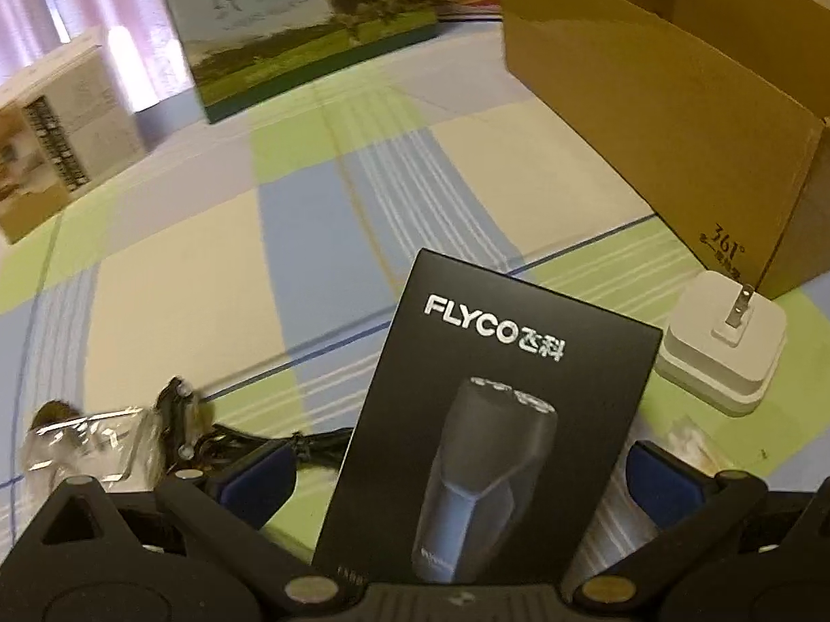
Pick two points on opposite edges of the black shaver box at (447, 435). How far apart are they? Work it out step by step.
Physical size ≈ 7.8 cm
Edge pixels: (362, 406), (603, 489)
Size in the image = √((603 − 362)² + (489 − 406)²) = 255 px
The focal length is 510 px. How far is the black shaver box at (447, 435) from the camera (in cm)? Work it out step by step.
Depth = focal length × physical size / size in the image = 510 × 7.8 / 255 = 15.6 cm
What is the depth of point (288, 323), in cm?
28.6
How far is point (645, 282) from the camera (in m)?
0.287
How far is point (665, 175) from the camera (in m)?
0.295
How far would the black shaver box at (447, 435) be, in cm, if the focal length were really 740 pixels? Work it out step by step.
Depth = focal length × physical size / size in the image = 740 × 7.8 / 255 = 22.6 cm
